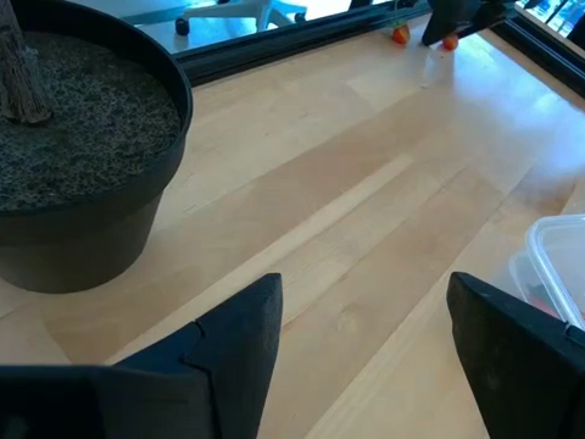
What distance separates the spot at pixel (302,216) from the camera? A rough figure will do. It's 29 cm away.
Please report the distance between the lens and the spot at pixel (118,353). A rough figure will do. 21 cm from the camera.
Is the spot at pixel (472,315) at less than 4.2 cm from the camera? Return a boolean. False
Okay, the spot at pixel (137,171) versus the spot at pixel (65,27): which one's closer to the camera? The nearer one is the spot at pixel (137,171).
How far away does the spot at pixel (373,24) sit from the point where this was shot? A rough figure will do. 48 cm.
